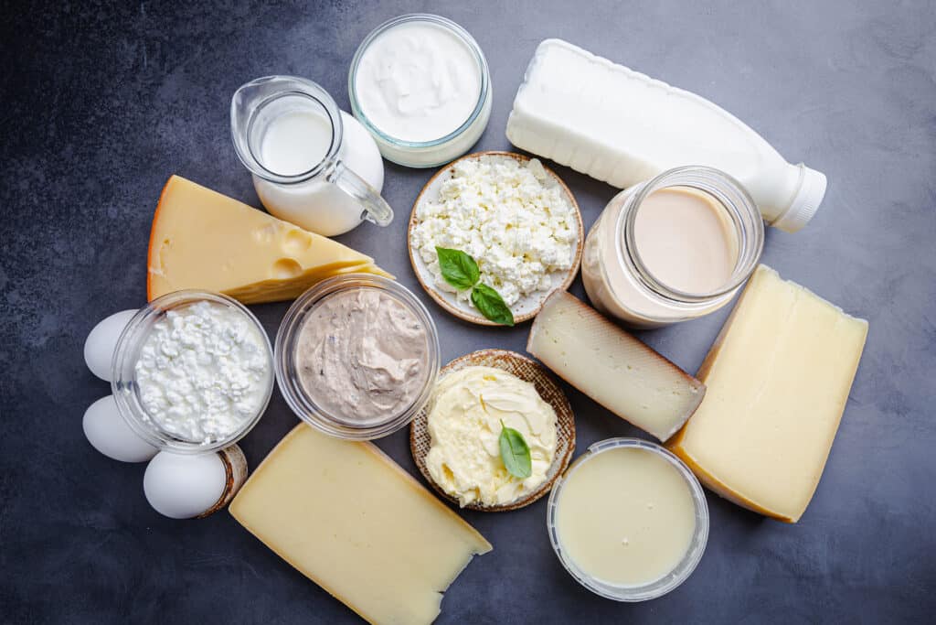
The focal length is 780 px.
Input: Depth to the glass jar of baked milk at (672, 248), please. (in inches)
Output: The glass jar of baked milk at (672, 248) sits about 19.1in away.
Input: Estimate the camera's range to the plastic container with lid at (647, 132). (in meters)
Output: It's roughly 0.525m from the lens.
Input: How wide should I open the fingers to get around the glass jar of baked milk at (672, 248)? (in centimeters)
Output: 9.1cm
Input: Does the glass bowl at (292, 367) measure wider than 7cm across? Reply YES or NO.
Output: YES
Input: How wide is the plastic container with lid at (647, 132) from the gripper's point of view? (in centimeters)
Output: It measures about 7.3cm.
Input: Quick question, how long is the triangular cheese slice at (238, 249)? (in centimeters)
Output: About 16.8cm, I think.
